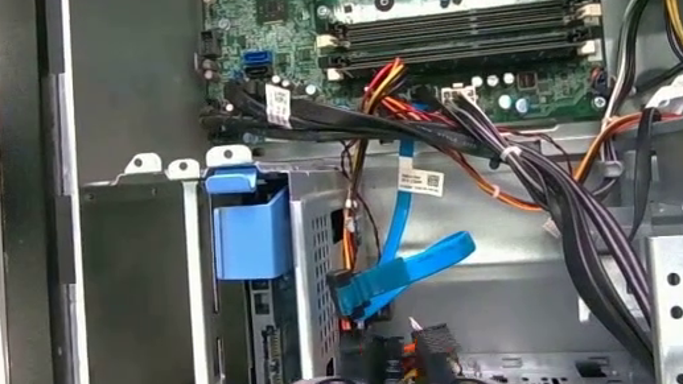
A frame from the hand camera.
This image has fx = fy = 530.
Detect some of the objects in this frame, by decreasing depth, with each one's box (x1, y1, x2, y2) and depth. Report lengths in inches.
1. blue plastic drive bracket: [334, 232, 476, 319]; 9.6 in
2. black cable bundle: [449, 96, 654, 372]; 8.5 in
3. silver metal bracket: [123, 153, 162, 176]; 7.8 in
4. silver metal bracket: [165, 158, 201, 181]; 7.5 in
5. silver metal bracket: [206, 145, 254, 169]; 7.3 in
6. blue plastic drive bracket: [205, 166, 292, 281]; 7.3 in

